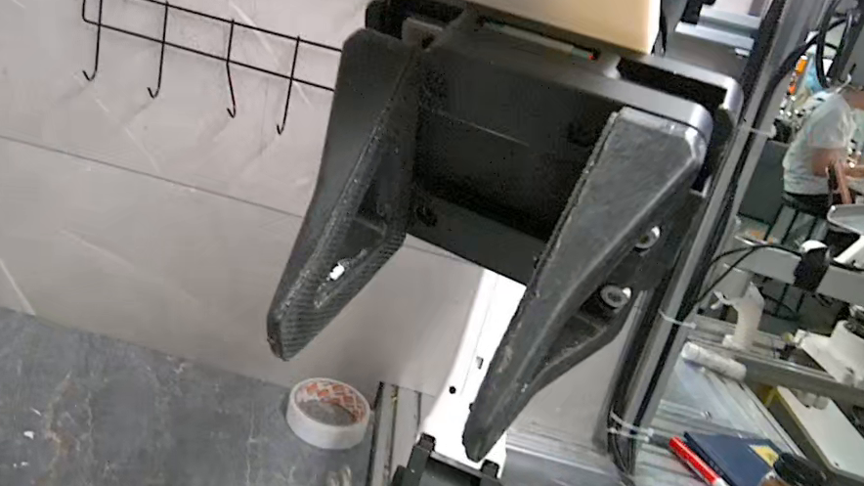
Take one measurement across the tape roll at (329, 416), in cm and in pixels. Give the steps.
Actual size ≈ 9.3 cm
Edge pixels: (287, 407), (369, 420)
Size in the image = √((369 − 287)² + (420 − 407)²) = 83 px
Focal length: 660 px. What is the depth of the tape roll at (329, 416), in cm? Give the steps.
Distance from the camera = focal length × actual size ÷ size in the image = 660 × 9.3 ÷ 83 = 74.0 cm
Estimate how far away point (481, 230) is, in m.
0.198
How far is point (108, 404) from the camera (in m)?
0.682
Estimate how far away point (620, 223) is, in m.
0.141
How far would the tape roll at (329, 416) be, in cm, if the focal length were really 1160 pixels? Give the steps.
Distance from the camera = focal length × actual size ÷ size in the image = 1160 × 9.3 ÷ 83 = 130.0 cm
